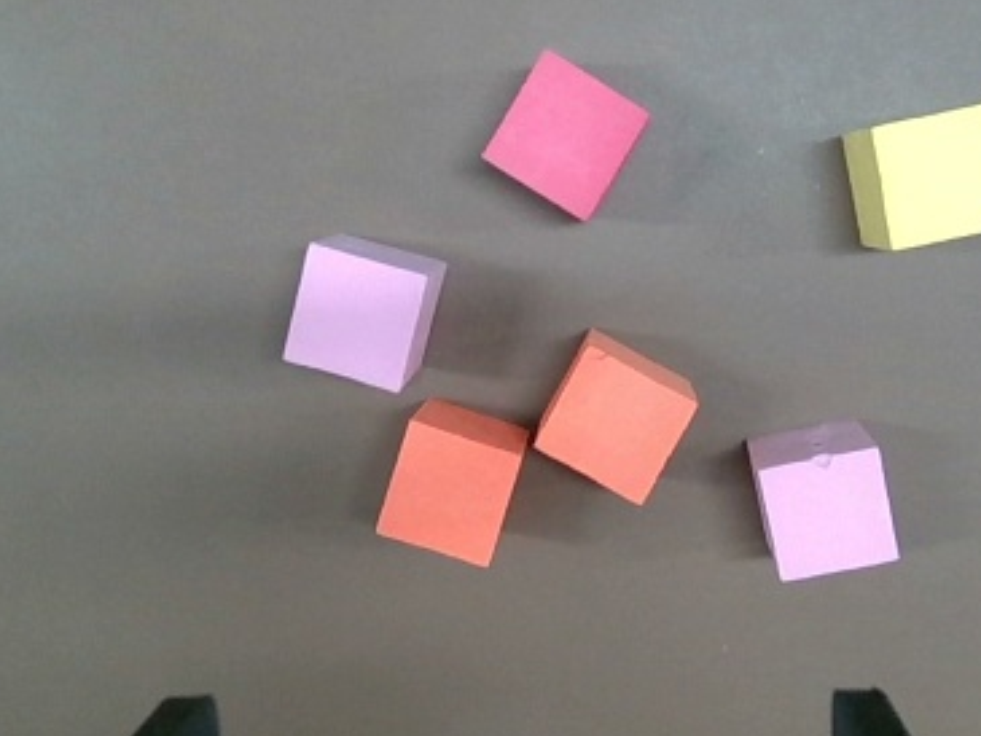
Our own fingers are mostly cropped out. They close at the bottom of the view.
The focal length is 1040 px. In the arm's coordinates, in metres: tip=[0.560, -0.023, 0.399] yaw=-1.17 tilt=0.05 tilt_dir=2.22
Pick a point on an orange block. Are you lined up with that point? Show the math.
Orange block: at (619, 415)
Going straight down, the gripper lands at: (606, 358)
Gap right in the picture ≈ 0.006 m
Gap up in the picture ≈ -0.027 m
Picture right, in the arm's axes = (cos(yaw), sin(yaw)) = (cos(-1.17), sin(-1.17)) = (0.390, -0.921)
Picture up, in the arm's axes = (-sin(yaw), cos(yaw)) = (0.921, 0.390)
Move = gap right × picture right + gap up × picture up = 0.006 × (0.390, -0.921) + (-0.027) × (0.921, 0.390) = (-0.023, -0.016) m
Goal = tip + move = (0.560, -0.023) + (-0.023, -0.016) = (0.537, -0.039) m
Length of the move = √((-0.023)² + (-0.016)²) = 0.028 m
Lined up (within 0.02 m)? 0.028 ≥ 0.02, so no
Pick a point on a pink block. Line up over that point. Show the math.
Pink block: at (565, 141)
Going straight down, the gripper lands at: (606, 358)
Gap right in the picture ≈ -0.018 m
Gap up in the picture ≈ 0.104 m
Picture right, in the arm's axes = (cos(yaw), sin(yaw)) = (cos(-1.17), sin(-1.17)) = (0.390, -0.921)
Picture up, in the arm's axes = (-sin(yaw), cos(yaw)) = (0.921, 0.390)
Move = gap right × picture right + gap up × picture up = -0.018 × (0.390, -0.921) + 0.104 × (0.921, 0.390) = (0.089, 0.057) m
Goal = tip + move = (0.560, -0.023) + (0.089, 0.057) = (0.649, 0.034) m
Length of the move = √(0.089² + 0.057²) = 0.106 m
Lined up before moving (within 0.02 m)? 0.106 ≥ 0.02, so no
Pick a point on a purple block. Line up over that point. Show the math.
Purple block: at (821, 471)
Going straight down, the gripper lands at: (606, 358)
Gap right in the picture ≈ 0.104 m
Gap up in the picture ≈ -0.057 m
Picture right, in the arm's axes = (cos(yaw), sin(yaw)) = (cos(-1.17), sin(-1.17)) = (0.390, -0.921)
Picture up, in the arm's axes = (-sin(yaw), cos(yaw)) = (0.921, 0.390)
Move = gap right × picture right + gap up × picture up = 0.104 × (0.390, -0.921) + (-0.057) × (0.921, 0.390) = (-0.012, -0.118) m
Goal = tip + move = (0.560, -0.023) + (-0.012, -0.118) = (0.548, -0.141) m
Length of the move = √((-0.012)² + (-0.118)²) = 0.119 m
Lined up before moving (within 0.02 m)? 0.119 ≥ 0.02, so no
